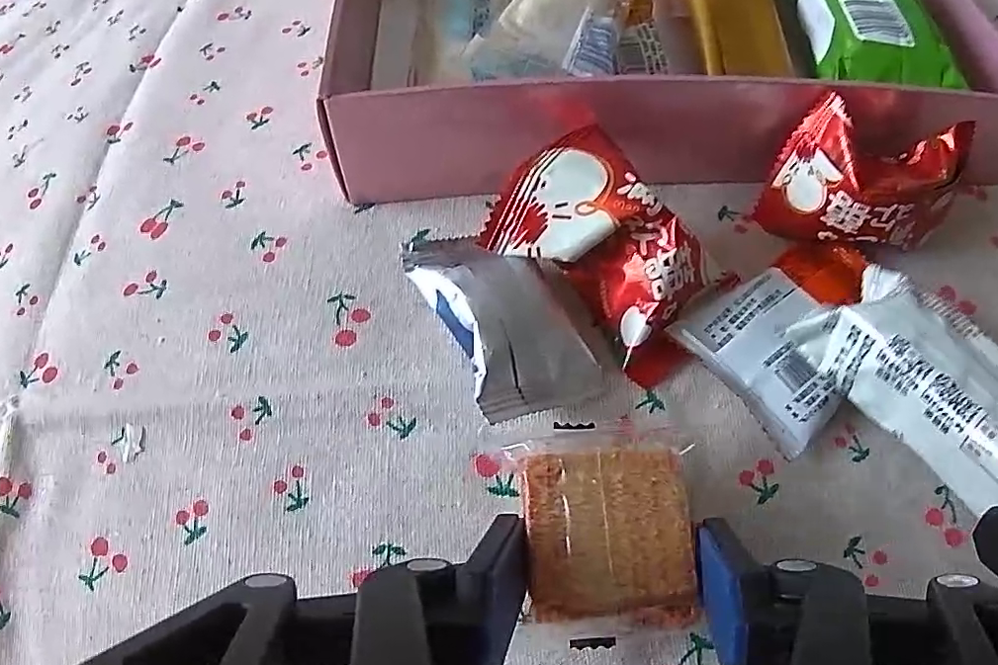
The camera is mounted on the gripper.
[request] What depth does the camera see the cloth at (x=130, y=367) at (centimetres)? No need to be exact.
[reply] 19 cm
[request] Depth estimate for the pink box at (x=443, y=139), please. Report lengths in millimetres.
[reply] 205 mm
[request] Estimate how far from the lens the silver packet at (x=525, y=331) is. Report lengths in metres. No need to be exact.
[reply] 0.18 m
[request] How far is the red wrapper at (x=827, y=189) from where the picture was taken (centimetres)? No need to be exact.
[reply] 21 cm
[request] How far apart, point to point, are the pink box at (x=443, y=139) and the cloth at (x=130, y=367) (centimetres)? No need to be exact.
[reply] 12 cm
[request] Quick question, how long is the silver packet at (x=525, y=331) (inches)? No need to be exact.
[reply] 2 in
